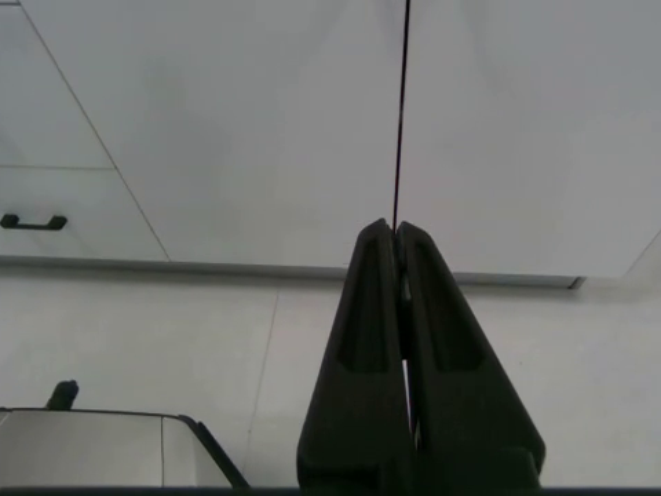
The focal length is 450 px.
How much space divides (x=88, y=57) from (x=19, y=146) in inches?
7.68

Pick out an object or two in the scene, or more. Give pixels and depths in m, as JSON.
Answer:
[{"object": "cabinet doors", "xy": [406, 124], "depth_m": 0.506}]

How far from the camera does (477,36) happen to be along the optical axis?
420 mm

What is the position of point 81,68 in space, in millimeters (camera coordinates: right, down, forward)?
(-264, -192, 502)

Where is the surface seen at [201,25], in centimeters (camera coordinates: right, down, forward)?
(-12.3, -21.5, 44.7)

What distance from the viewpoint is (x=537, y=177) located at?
0.54m

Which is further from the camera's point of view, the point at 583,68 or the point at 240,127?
the point at 240,127

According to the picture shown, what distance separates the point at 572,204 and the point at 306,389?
1.550 ft

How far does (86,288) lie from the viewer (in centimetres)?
86.8

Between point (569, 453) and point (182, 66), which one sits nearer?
point (182, 66)

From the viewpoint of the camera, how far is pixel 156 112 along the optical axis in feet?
1.75

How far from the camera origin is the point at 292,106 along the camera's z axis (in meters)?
0.51

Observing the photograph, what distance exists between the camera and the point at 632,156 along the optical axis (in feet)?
1.66

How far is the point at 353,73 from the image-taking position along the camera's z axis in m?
0.47

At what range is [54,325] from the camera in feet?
2.70

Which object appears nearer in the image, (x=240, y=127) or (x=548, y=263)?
(x=240, y=127)

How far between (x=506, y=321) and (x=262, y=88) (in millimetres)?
547

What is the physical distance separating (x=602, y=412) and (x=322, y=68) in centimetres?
63.2
